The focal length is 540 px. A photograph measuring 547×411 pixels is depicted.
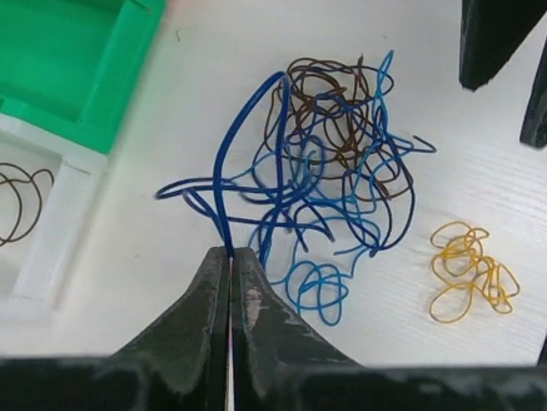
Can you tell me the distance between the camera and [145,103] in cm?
39.6

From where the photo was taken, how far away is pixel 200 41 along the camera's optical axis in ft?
1.308

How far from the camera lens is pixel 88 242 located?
0.385 m

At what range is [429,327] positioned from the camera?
14.12 inches

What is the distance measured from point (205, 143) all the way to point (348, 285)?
0.460ft

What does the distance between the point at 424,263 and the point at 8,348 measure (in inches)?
11.72

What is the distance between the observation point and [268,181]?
0.379m

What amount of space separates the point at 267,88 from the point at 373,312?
172 mm

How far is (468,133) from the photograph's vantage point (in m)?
0.373

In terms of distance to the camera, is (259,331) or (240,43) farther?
(240,43)

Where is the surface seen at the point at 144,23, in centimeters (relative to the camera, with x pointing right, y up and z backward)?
(-9.1, 12.8, -37.0)

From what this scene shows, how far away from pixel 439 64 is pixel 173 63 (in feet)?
0.629

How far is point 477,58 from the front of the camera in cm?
22.1

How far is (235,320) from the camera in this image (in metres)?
0.094

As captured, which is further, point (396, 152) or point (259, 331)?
point (396, 152)

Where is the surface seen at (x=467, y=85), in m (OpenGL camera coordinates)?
(0.082, 0.051, -0.233)

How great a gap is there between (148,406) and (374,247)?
1.119ft

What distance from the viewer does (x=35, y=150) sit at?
390 mm

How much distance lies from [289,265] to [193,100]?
13.8 cm

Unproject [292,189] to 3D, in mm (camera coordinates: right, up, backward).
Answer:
(12, 11, -376)

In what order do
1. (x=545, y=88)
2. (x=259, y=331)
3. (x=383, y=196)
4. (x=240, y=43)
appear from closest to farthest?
(x=259, y=331)
(x=545, y=88)
(x=383, y=196)
(x=240, y=43)

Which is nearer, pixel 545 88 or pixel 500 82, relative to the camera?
pixel 545 88

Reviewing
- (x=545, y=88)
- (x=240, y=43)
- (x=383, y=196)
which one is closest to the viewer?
(x=545, y=88)
